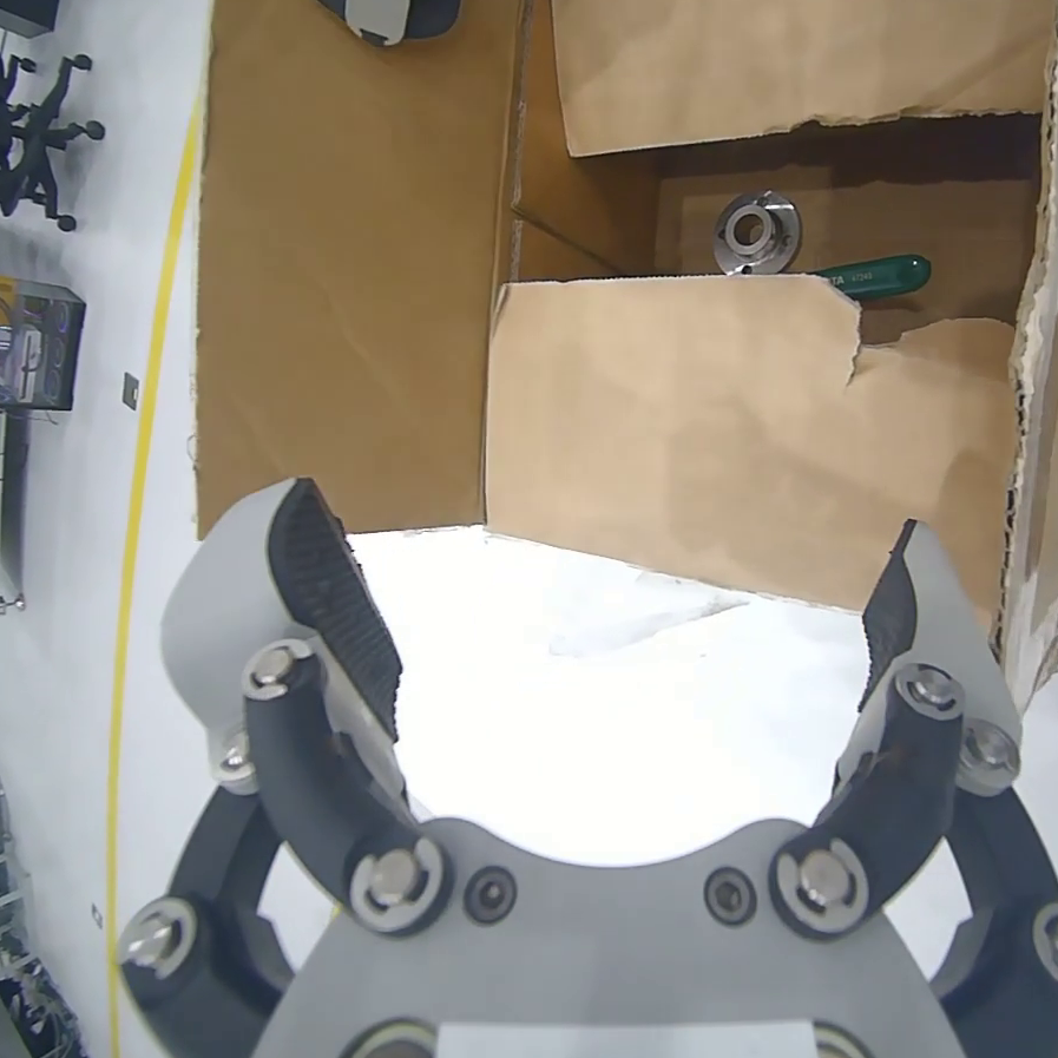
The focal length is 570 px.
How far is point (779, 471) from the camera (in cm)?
20.7
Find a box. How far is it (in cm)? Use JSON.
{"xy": [477, 274], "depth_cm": 26.2}
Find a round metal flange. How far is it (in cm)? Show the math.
Position in the image: (760, 231)
Opposite edges: (715, 232), (801, 232)
Size in the image = 801 − 715 = 86 px
Physical size ≈ 5.1 cm
Distance = focal length × physical size / size in the image = 570 × 5.1 / 86 = 33.8 cm
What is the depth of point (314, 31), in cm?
19.8
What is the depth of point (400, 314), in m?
0.241
